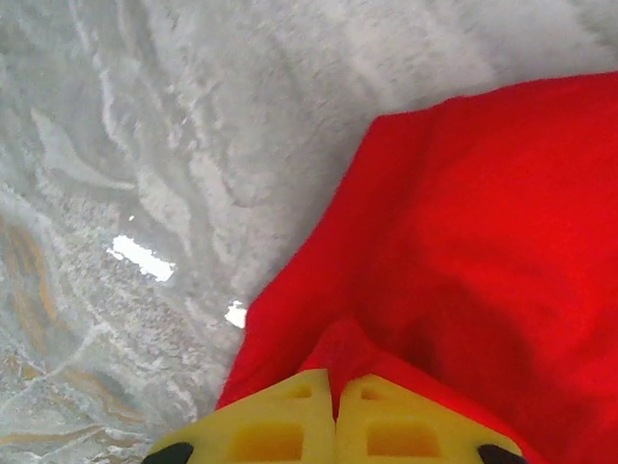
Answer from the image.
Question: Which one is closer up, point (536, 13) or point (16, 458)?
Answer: point (536, 13)

